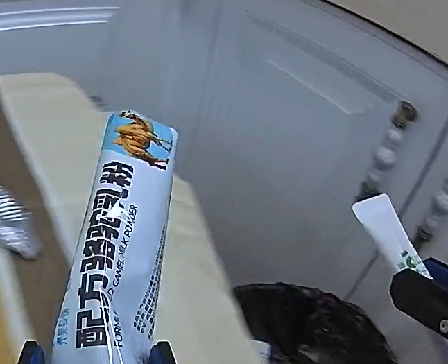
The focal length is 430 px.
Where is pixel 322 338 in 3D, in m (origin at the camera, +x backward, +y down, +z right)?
(-0.490, 0.182, 0.128)

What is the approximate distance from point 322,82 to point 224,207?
0.861 feet

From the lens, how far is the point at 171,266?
0.215m

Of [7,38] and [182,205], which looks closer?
[182,205]

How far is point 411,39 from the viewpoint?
1.154 feet

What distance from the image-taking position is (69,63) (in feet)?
1.756

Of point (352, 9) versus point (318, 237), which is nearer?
point (352, 9)

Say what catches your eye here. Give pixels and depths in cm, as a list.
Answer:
- trash bin (340, 358): 47.7 cm
- blue-and-white camel milk powder sachet (122, 288): 11.1 cm

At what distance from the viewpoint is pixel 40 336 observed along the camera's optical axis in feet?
0.523

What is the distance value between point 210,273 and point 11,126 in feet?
0.613

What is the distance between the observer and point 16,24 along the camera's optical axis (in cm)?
45.3

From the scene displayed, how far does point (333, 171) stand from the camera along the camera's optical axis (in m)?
0.481

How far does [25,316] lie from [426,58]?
39.0 cm

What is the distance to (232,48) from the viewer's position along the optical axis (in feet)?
1.873

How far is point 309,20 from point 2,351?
1.469 feet

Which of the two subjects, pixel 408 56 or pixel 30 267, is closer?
pixel 30 267

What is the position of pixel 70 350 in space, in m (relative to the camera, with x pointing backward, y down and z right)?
(-0.095, 0.042, -0.037)

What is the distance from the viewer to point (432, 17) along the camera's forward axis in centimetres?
32.8
